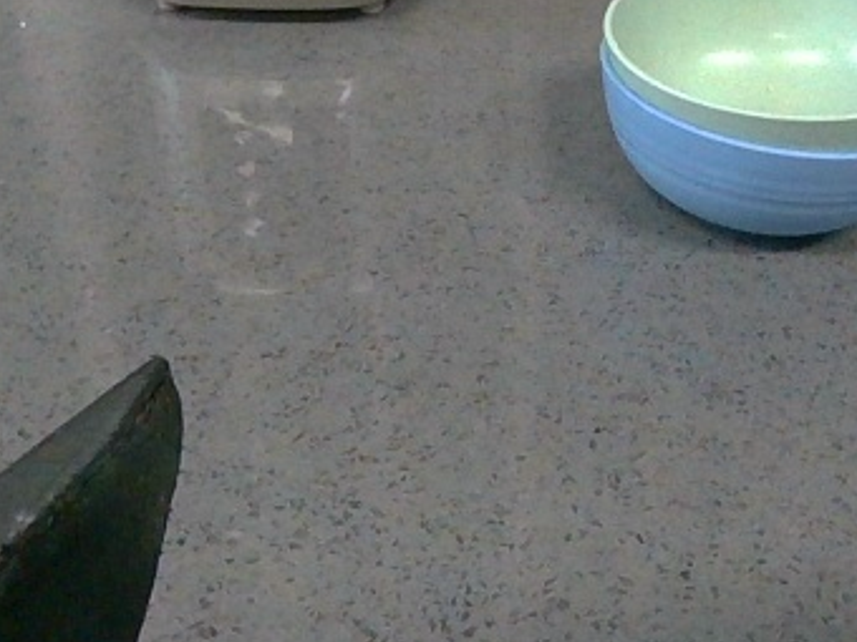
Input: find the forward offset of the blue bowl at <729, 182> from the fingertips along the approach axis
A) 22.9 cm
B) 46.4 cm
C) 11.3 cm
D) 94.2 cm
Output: A
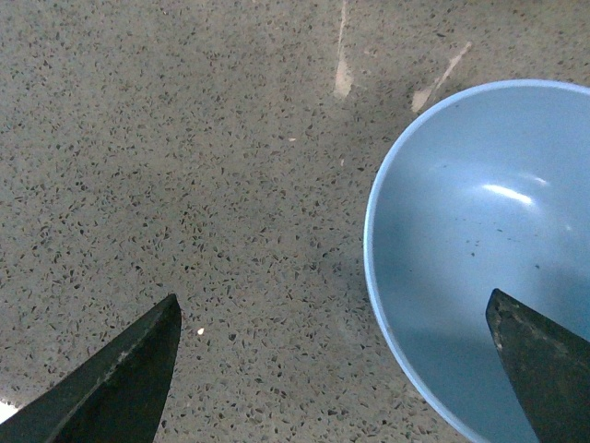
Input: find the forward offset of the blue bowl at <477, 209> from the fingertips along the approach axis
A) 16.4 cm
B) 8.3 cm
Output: B
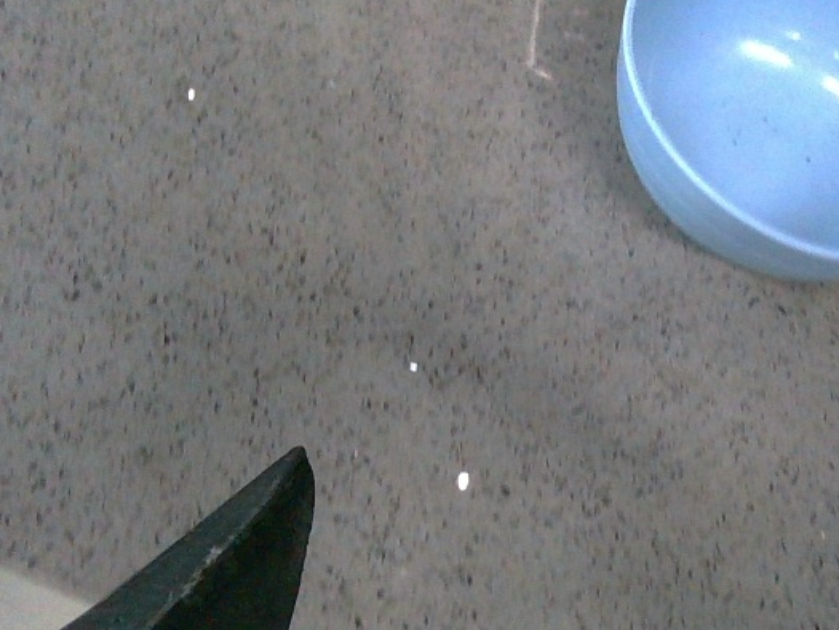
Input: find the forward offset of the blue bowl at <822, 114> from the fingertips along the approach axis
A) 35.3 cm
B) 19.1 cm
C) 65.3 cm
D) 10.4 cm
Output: B
